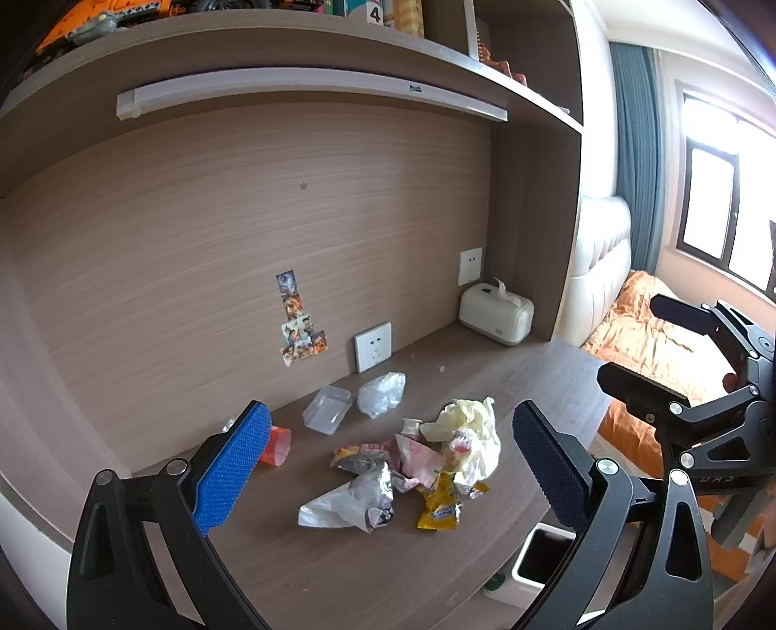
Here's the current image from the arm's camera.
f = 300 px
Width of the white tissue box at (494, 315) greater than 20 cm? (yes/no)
no
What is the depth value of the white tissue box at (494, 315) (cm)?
about 65.3 cm
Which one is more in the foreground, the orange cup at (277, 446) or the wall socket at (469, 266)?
the orange cup
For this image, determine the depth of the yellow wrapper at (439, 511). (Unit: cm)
about 32.5 cm
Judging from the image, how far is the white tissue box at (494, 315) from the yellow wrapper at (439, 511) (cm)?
about 45.6 cm
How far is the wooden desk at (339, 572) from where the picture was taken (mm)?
about 265 mm
